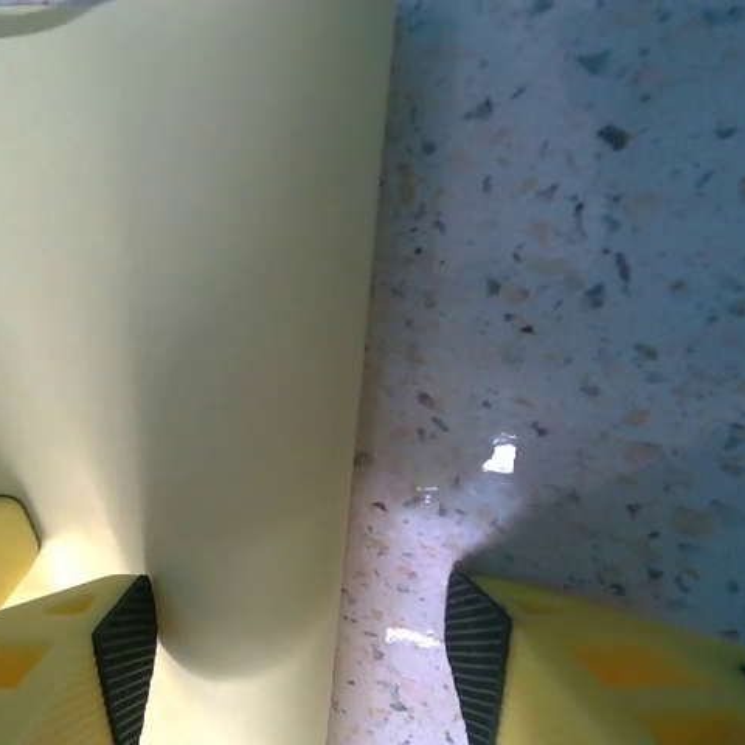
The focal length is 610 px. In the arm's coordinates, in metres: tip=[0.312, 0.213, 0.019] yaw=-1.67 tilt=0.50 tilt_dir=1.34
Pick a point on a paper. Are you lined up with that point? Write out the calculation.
Paper: pixel (126, 190)
Where the gripper would land: (310, 591)
Error right in the image ≈ -0.028 m
Error up in the image ≈ 0.060 m
Image right, in the arm's axes = (cos(yaw), sin(yaw)) = (cos(-1.67), sin(-1.67)) = (-0.099, -0.995)
Image up, in the arm's axes = (-sin(yaw), cos(yaw)) = (0.995, -0.099)
Move = error right * image right + error up * image up = -0.028 * (-0.099, -0.995) + 0.060 * (0.995, -0.099) = (0.062, 0.022) m
New position = tip + move = (0.312, 0.213) + (0.062, 0.022) = (0.374, 0.235) m
Length of the move = sqrt(0.062^2 + 0.022^2) = 0.066 m
Lined up (within 0.02 m)? 0.066 >= 0.02, so no
